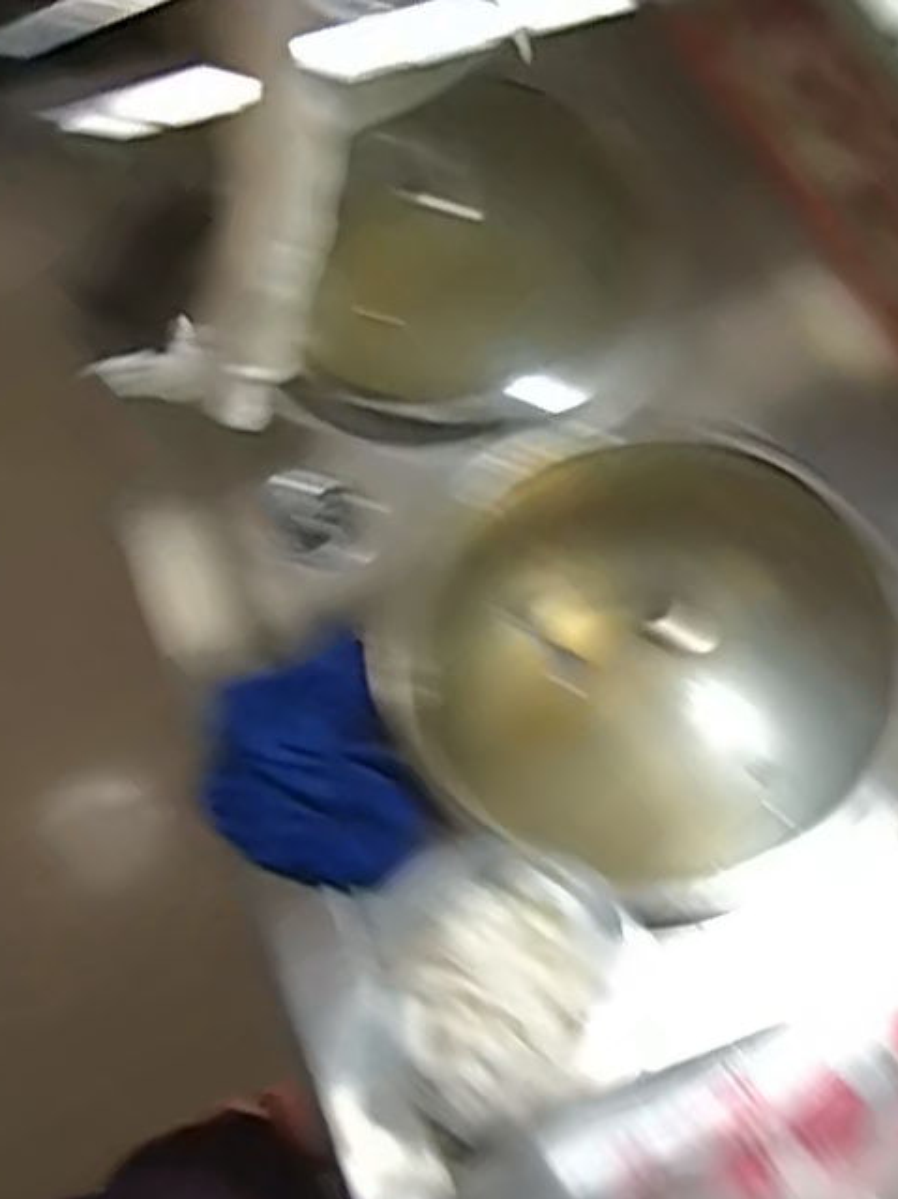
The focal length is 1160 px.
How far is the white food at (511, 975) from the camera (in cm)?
61.0
